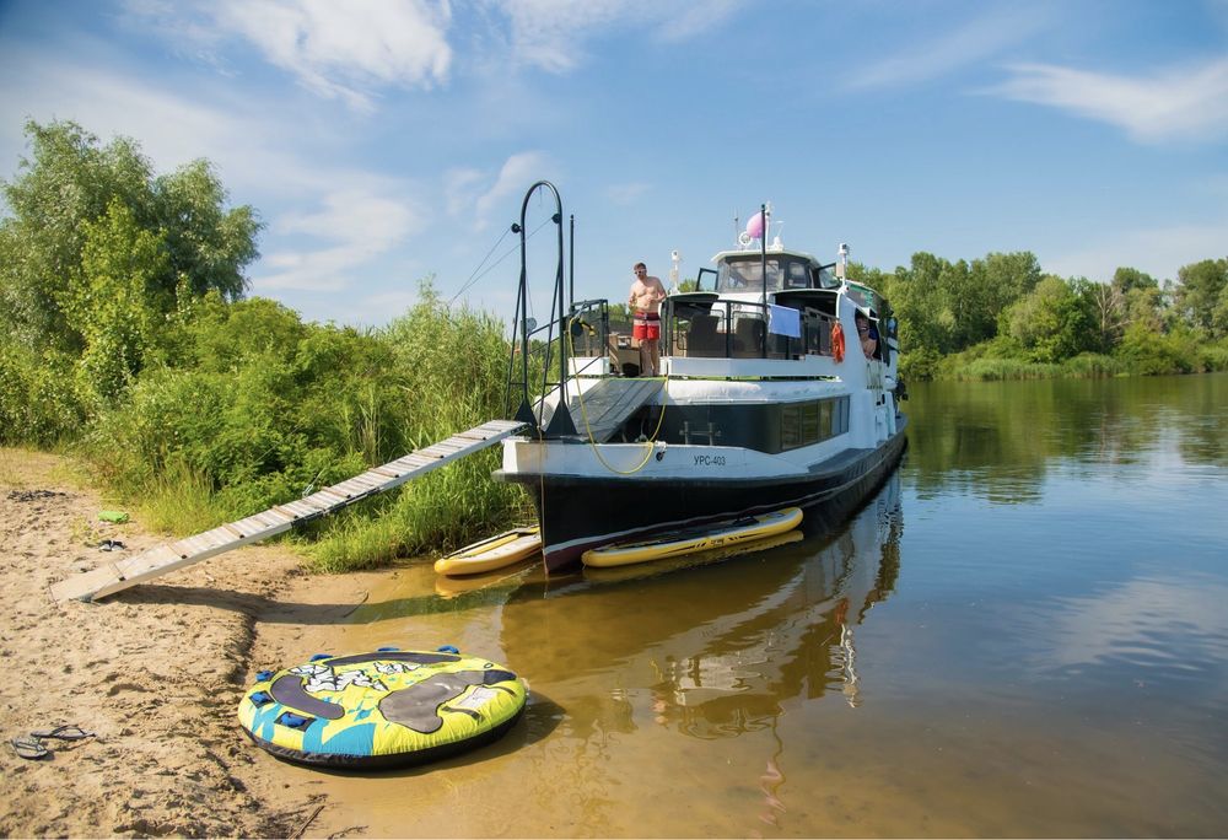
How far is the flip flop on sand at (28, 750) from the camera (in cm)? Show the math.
Edge pixels: (13, 749), (49, 749)
Real size: about 22.0 cm
Apparent size = 49 - 13 = 36 px
Focal length: about 760 px
Distance = focal length * real size / apparent size = 760 * 22.0 / 36 = 464.4 cm
